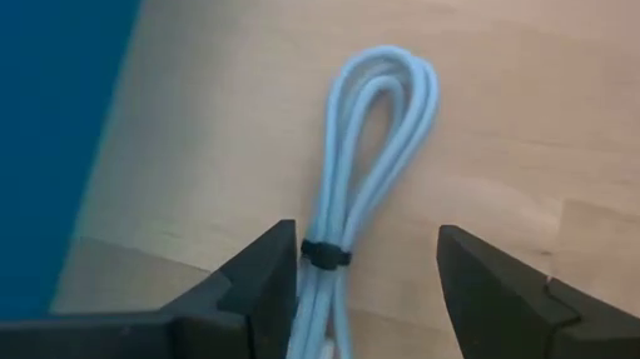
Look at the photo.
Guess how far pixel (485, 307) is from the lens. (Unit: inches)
3.1
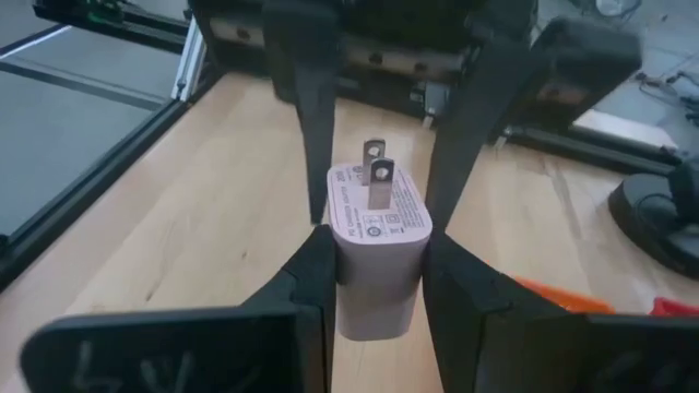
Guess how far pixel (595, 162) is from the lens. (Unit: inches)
20.1
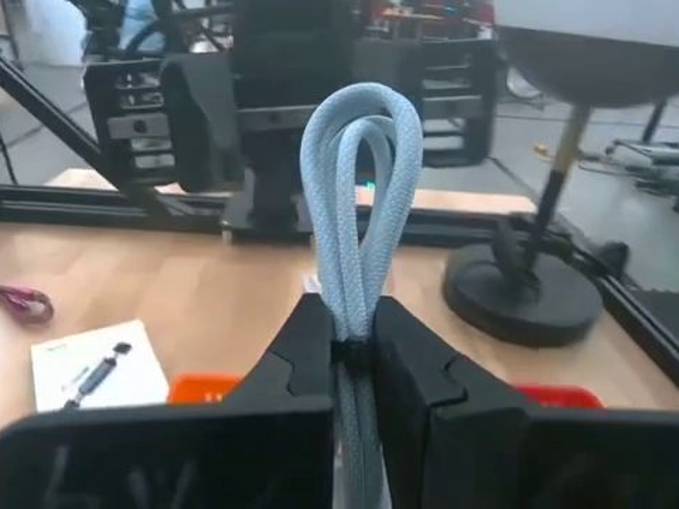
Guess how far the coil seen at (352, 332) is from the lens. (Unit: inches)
3.9
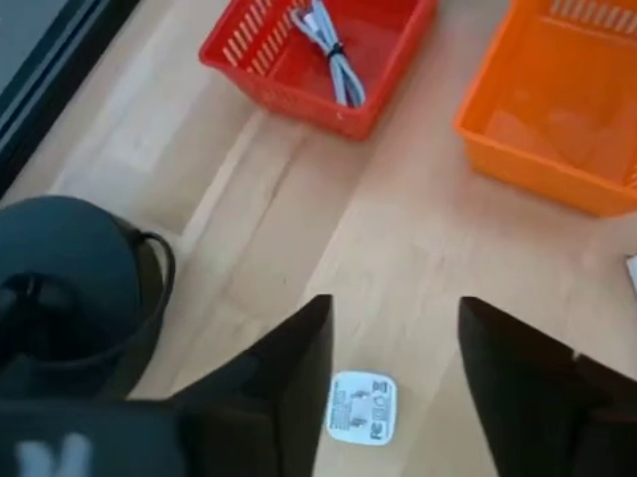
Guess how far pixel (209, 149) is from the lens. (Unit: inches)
12.0
